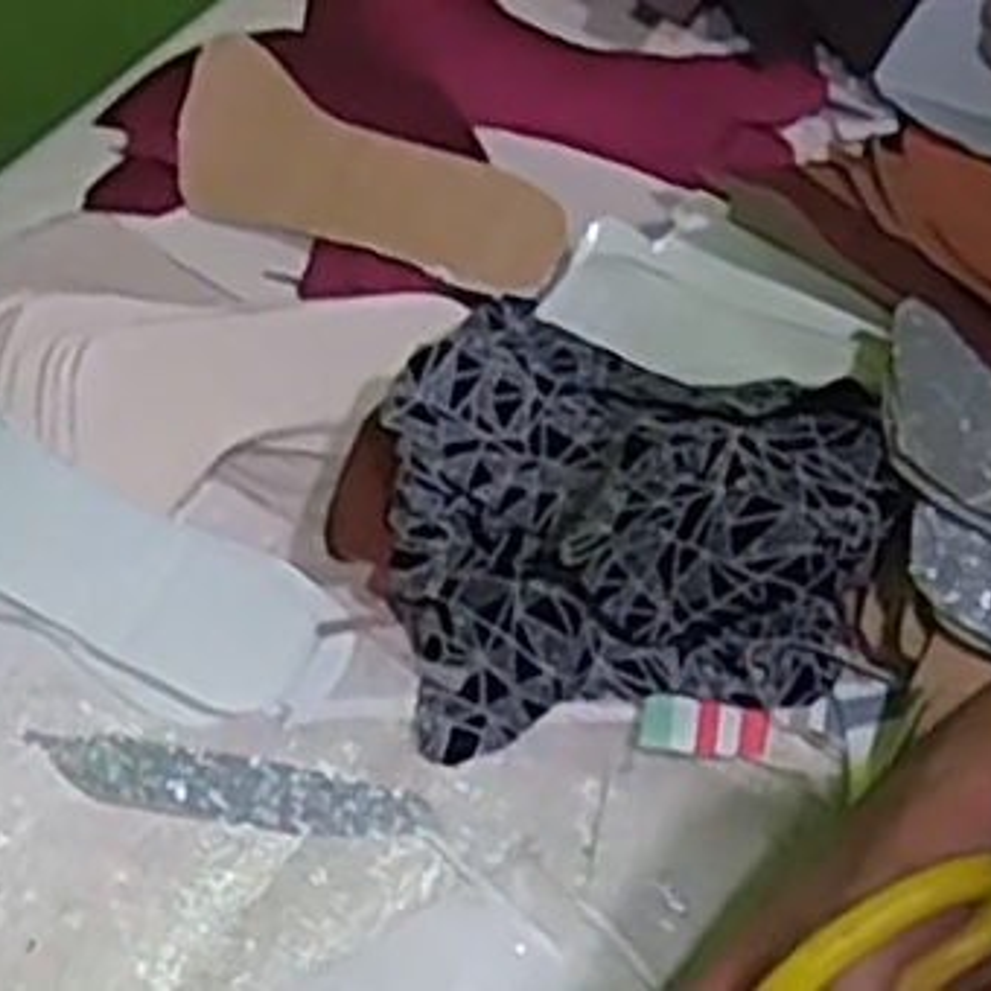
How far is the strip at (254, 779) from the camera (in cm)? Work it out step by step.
Endpoints: (25, 741), (430, 810)
True span ≈ 13.7 cm
Span in pixels = sqrt((430 - 25)^2 + (810 - 741)^2) = 411 px
Focal length ≈ 1830 px
Distance = focal length * true span / span in pixels = 1830 * 13.7 / 411 = 61.0 cm
